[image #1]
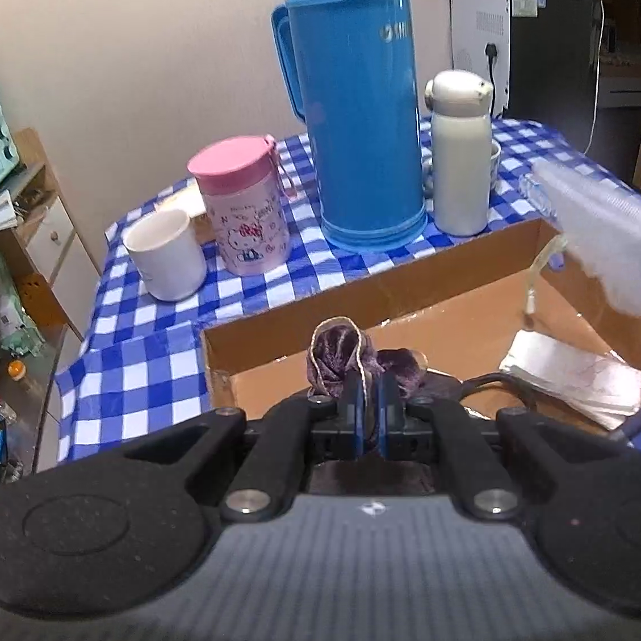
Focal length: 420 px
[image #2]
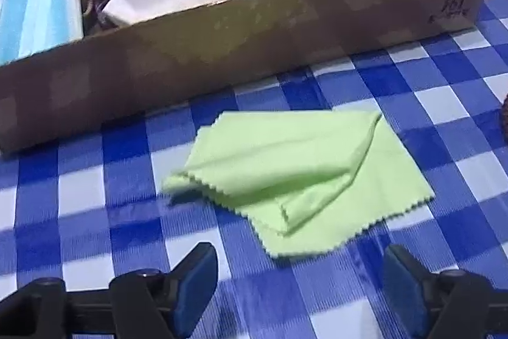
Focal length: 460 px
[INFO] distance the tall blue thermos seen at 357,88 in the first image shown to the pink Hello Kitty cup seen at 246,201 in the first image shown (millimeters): 160
